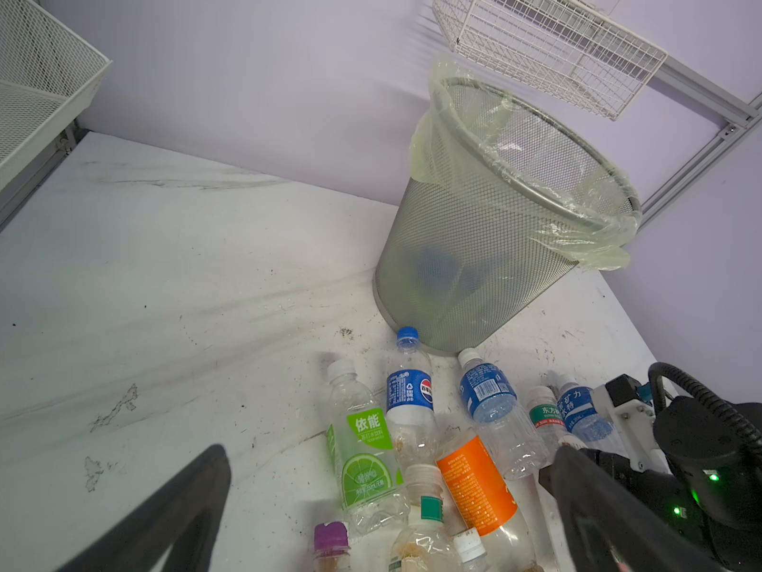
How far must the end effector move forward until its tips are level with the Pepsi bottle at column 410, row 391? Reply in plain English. The forward offset of the Pepsi bottle at column 410, row 391 from the gripper's fingertips along the gripper's axis is 222 millimeters.
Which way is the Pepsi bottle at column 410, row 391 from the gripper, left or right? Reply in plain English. Aligning the TCP with the Pepsi bottle at column 410, row 391 requires a shift to the right.
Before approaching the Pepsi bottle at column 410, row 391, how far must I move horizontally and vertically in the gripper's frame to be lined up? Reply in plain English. To line the gripper up with the Pepsi bottle at column 410, row 391 in its own frame, it should move 23 millimeters to the right and 189 millimeters down.
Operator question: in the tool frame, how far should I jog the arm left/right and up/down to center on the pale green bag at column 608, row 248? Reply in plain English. The sideways and vertical offset from the gripper's axis to the pale green bag at column 608, row 248 is 214 millimeters to the right and 26 millimeters down.
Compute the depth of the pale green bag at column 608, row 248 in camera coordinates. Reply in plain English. The distance between the lens and the pale green bag at column 608, row 248 is 314 millimeters.
